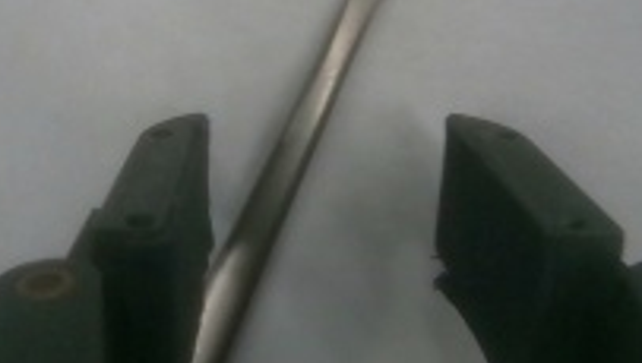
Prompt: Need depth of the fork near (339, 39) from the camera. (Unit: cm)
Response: 11.6 cm

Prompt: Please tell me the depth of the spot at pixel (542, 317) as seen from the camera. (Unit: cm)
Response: 7.5 cm

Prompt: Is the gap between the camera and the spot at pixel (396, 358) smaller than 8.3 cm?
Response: No

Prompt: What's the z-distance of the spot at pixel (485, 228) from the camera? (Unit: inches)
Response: 3.4 in

